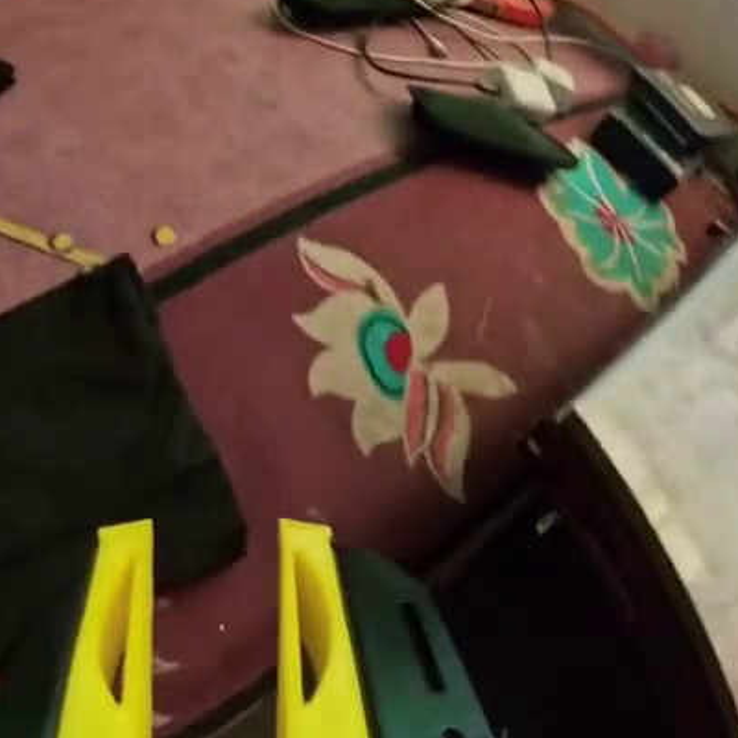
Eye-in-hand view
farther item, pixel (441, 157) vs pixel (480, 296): pixel (441, 157)
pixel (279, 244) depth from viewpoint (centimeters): 35
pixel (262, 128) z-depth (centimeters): 40
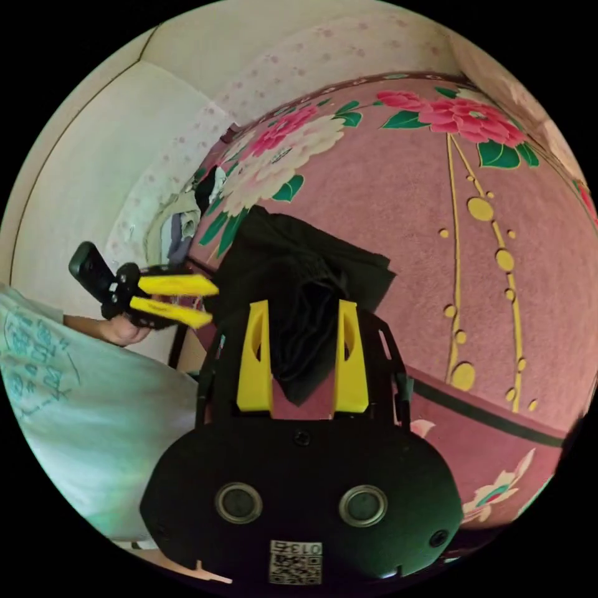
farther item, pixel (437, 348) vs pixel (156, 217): pixel (156, 217)
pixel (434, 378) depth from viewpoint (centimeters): 17
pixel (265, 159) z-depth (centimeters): 62
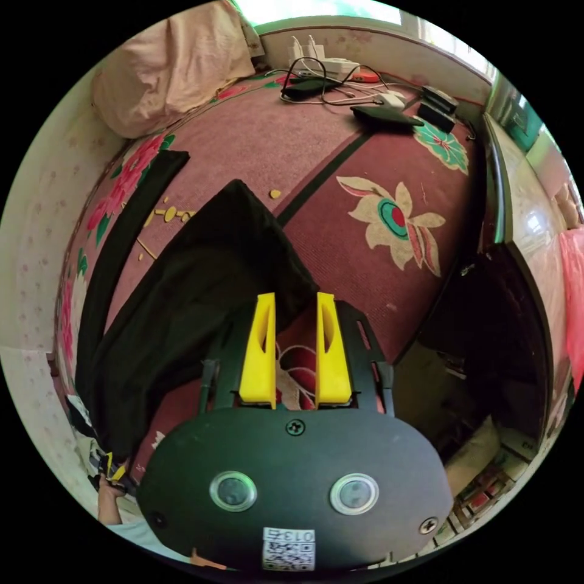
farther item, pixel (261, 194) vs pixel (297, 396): pixel (261, 194)
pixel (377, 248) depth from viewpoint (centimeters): 19
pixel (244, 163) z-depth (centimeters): 23
